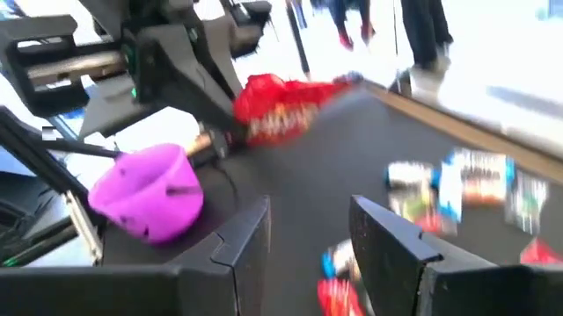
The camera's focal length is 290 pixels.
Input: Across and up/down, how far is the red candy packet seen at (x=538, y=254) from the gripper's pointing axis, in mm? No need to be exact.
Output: right 282 mm, down 165 mm
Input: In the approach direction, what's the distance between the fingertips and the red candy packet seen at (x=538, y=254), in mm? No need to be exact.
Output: 171 mm
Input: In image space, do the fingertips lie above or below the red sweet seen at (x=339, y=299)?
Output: above
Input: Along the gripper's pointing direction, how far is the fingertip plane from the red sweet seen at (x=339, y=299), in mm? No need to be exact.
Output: 173 mm
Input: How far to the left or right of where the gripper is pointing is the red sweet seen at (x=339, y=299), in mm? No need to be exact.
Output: right 54 mm
